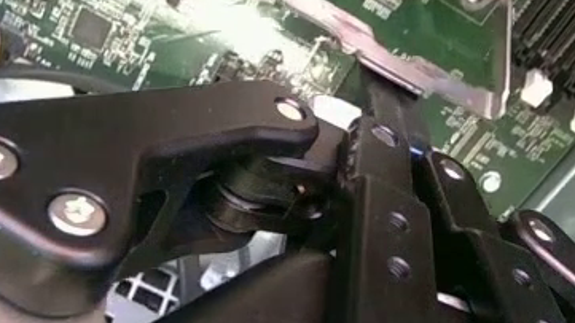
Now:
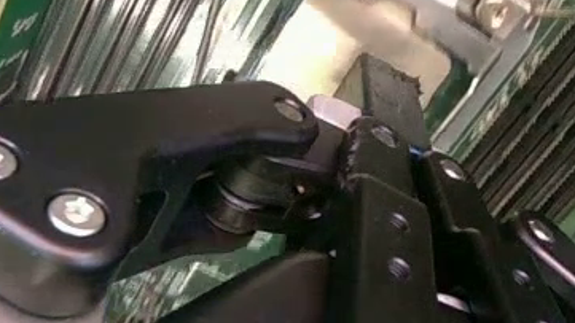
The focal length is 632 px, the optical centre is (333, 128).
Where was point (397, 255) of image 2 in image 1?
on the gripper
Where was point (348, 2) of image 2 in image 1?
out of view
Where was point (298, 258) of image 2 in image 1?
on the gripper
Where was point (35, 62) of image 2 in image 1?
out of view
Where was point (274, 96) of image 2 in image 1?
on the gripper
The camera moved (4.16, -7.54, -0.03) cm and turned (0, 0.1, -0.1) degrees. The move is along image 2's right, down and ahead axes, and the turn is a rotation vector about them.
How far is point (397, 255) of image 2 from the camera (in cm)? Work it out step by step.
Same point in image 1: it moves with the camera, so can't triangulate
Estimated depth ~ 8.6 cm
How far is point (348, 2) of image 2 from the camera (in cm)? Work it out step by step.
Same point in image 1: out of view, so can't triangulate
Estimated depth ~ 16.2 cm
